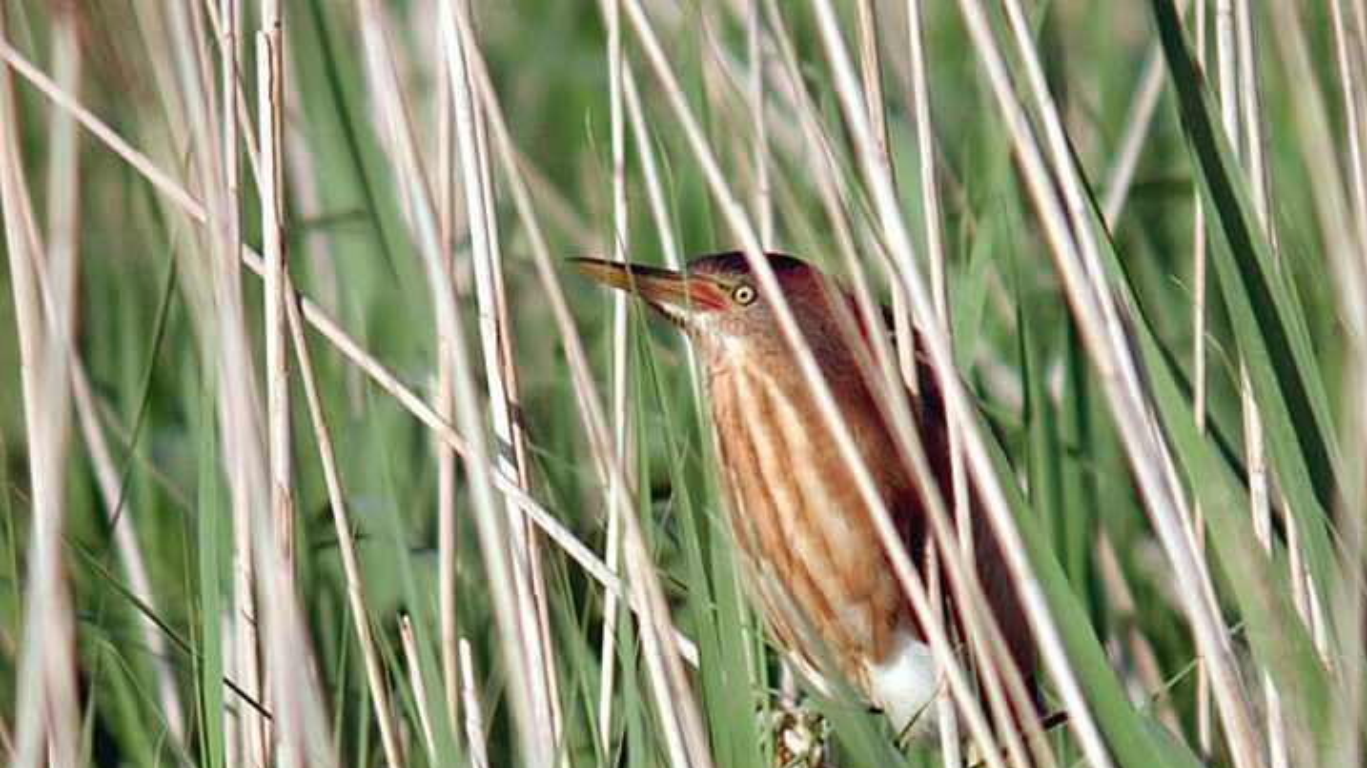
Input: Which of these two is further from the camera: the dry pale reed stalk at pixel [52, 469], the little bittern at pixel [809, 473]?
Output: The little bittern is further away.
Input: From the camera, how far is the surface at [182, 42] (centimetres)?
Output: The surface at [182, 42] sits about 104.0 centimetres away.
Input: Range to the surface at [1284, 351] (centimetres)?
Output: 102.3 centimetres from the camera.
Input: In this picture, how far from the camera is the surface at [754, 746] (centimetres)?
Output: The camera is 103.5 centimetres from the surface at [754, 746].
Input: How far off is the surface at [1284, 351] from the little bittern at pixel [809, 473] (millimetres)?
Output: Around 355 millimetres.
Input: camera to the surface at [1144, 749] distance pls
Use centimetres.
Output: Close to 102.0 centimetres.
